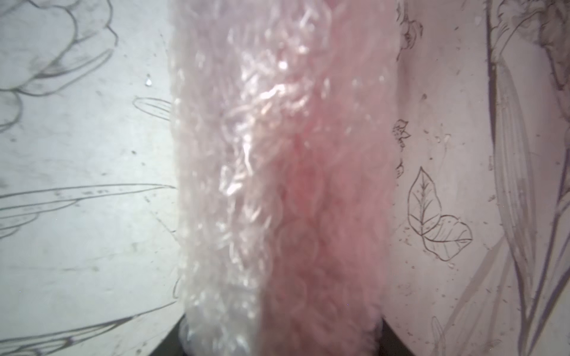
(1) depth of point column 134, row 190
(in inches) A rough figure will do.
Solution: Around 4 inches
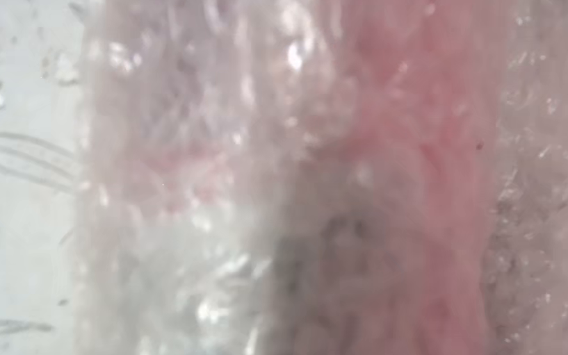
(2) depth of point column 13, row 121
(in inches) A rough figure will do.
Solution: Around 4 inches
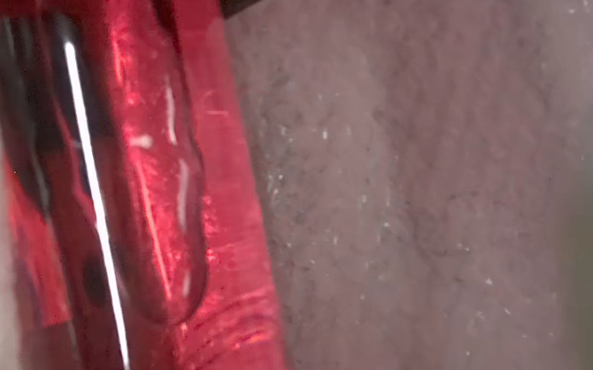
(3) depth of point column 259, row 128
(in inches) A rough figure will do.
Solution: Around 5 inches
